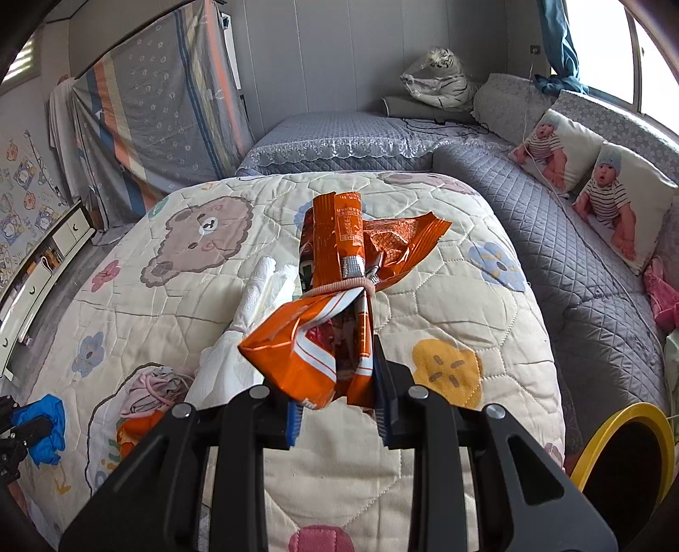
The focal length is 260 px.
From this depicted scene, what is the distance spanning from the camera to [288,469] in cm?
14.4

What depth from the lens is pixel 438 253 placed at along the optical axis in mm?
280

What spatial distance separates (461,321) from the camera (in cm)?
21.2

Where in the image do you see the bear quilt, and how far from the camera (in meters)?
(425, 305), 0.231 meters

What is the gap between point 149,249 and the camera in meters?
0.37

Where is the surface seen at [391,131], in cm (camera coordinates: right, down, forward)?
(28.6, -78.0, 123.8)

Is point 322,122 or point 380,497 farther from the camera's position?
point 322,122

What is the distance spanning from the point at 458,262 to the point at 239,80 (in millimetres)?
2240

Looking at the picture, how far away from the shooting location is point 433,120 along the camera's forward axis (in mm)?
1499

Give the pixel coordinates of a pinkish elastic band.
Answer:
(339, 286)

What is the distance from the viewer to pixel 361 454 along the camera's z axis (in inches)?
5.84

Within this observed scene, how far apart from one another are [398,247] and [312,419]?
0.453ft

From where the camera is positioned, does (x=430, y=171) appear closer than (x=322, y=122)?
Yes

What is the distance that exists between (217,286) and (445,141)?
1260mm

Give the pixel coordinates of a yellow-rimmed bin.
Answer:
[606, 428]

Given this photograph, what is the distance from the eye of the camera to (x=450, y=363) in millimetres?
186

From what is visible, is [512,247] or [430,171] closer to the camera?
[512,247]

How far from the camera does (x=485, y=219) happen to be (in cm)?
33.4

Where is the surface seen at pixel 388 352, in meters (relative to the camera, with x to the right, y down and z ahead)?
(0.040, 0.062, 0.204)

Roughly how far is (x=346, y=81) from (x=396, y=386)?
86.81 inches
